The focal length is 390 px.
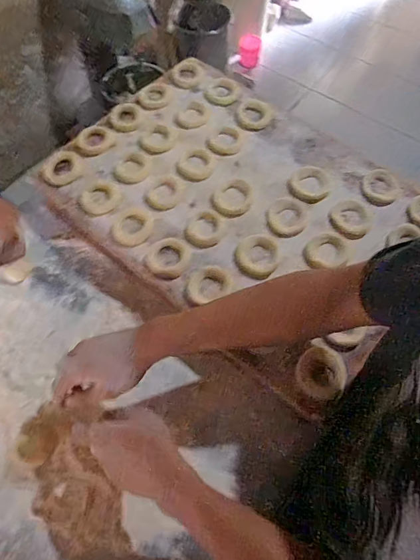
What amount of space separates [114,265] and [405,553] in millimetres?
548

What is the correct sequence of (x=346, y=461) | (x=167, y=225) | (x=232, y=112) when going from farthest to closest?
1. (x=232, y=112)
2. (x=167, y=225)
3. (x=346, y=461)

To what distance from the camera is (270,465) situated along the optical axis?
511mm

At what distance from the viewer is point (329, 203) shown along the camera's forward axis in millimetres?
658

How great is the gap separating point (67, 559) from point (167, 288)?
36.4cm

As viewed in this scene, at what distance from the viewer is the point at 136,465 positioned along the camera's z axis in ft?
1.384

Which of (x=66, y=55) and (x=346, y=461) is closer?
(x=346, y=461)

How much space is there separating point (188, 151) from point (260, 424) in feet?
1.536

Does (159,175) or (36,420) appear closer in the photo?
(36,420)

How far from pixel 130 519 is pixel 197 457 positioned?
0.111 meters

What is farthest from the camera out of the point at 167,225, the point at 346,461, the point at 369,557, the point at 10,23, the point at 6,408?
the point at 10,23

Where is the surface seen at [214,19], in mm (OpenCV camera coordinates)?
(24, -1245, 1872)

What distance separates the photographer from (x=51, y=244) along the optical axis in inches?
26.83

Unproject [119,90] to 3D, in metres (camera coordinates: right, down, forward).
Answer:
(-0.448, -0.936, 1.931)

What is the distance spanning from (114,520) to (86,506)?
4.0 centimetres

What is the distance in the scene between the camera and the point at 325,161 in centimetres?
70.7

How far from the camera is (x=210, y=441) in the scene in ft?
1.765

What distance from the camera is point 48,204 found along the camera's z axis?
669 millimetres

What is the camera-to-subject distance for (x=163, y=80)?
783 mm

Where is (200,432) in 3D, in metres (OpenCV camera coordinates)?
(-0.013, 0.212, 0.544)

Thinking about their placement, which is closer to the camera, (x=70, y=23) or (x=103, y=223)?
(x=103, y=223)

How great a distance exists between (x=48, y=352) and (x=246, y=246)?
0.345m

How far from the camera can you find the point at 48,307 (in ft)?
2.077
